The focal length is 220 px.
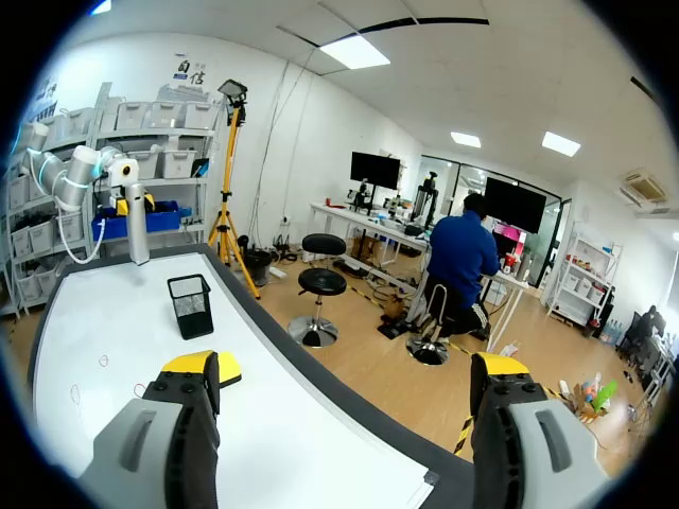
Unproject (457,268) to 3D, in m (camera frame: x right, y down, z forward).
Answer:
(0.688, 0.055, 1.246)

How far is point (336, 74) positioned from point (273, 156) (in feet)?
5.008

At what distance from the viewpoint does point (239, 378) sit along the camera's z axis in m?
0.284

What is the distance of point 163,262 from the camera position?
1.830 feet

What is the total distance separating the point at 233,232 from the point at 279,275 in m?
0.674

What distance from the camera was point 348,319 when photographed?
1871 millimetres

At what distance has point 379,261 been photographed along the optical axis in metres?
3.348

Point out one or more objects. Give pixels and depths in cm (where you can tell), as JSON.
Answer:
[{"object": "board", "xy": [106, 318]}, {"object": "holder", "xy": [192, 305], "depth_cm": 32.4}, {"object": "probe", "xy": [136, 222]}]

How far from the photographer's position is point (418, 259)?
13.283 feet

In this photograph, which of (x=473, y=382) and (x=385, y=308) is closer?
(x=473, y=382)

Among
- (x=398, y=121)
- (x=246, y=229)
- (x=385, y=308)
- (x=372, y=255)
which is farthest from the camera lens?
(x=398, y=121)

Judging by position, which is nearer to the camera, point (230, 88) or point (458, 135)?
point (230, 88)

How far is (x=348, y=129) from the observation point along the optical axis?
325.1 centimetres

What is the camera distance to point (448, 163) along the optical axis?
5.059 metres

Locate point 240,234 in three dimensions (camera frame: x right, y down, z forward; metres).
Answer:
(-1.314, -0.312, 2.582)

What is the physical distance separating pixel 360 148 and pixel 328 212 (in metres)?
1.926

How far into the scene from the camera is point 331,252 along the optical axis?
1585mm

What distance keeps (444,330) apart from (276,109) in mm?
2981
